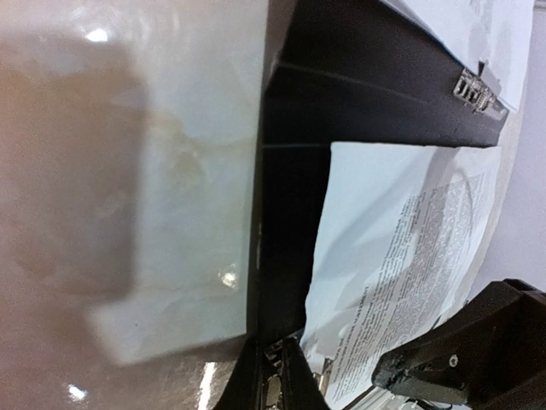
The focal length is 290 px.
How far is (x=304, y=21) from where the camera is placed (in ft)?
0.203

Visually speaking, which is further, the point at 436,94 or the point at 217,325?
the point at 436,94

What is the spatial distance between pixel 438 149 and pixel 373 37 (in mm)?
81

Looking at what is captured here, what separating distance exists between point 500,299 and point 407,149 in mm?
80

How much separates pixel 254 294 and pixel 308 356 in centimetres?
5.6

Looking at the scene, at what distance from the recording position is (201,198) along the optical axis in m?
0.064

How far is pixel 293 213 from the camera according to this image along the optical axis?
8.0 cm

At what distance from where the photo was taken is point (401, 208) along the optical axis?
0.394 ft

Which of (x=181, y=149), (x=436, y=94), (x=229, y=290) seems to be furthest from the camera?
(x=436, y=94)

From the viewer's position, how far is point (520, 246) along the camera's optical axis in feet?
1.454

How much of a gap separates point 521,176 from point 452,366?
555 mm

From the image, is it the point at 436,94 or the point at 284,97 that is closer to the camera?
the point at 284,97

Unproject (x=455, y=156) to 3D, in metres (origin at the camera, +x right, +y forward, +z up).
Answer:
(0.112, 0.151, 0.027)

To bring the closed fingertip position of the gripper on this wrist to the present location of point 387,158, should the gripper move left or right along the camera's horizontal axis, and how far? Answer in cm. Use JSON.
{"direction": "right", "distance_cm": 4.3}

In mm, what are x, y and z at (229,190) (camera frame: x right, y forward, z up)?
(-10, 68, 3)

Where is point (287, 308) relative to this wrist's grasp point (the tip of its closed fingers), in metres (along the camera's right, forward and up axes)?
(0.005, 0.001, 0.016)

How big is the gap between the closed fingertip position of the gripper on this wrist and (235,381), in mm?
29

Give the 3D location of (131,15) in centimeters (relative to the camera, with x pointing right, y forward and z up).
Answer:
(-2.6, 4.2, 3.4)

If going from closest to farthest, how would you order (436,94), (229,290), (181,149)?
1. (181,149)
2. (229,290)
3. (436,94)

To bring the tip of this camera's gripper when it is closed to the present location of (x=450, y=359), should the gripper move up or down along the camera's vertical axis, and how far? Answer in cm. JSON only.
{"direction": "down", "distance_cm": 2.0}

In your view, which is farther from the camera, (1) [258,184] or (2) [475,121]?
(2) [475,121]

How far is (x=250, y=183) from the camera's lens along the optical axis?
0.231ft

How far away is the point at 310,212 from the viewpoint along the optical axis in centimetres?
8.4

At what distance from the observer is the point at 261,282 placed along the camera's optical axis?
3.23 inches

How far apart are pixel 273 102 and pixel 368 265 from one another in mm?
84

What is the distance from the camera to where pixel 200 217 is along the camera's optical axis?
0.214 feet

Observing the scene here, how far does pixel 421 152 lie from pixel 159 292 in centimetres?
11.7
